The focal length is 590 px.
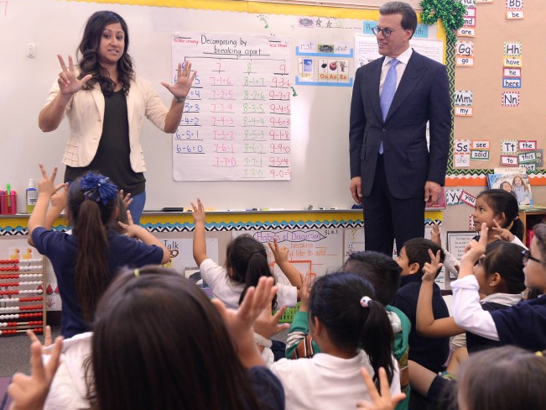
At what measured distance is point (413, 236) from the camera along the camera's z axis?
10.8 feet

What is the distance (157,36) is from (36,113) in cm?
85

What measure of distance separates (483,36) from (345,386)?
135 inches

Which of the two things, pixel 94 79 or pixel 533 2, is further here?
pixel 533 2

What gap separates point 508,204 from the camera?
309 centimetres

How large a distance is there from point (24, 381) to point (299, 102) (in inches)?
125

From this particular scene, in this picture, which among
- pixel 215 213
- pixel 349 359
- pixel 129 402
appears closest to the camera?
pixel 129 402

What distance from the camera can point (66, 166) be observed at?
299cm

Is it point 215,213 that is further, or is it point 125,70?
point 215,213

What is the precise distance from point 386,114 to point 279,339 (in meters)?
1.46

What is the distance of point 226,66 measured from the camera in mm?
3691

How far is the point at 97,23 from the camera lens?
113 inches

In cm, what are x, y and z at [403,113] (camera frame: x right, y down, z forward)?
(73, -51, 331)

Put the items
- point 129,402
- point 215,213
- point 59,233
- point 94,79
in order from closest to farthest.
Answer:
point 129,402, point 59,233, point 94,79, point 215,213

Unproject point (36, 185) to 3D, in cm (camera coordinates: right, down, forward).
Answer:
(-139, -12, 345)

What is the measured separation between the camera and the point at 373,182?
3388 mm

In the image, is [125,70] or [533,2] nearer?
[125,70]

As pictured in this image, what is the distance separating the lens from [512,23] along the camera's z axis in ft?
13.9

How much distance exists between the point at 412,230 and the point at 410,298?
931 mm

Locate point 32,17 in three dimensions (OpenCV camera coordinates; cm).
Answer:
(-139, -108, 339)

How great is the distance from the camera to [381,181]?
340cm

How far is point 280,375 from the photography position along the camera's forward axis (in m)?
1.46

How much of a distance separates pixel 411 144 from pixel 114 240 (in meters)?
1.96
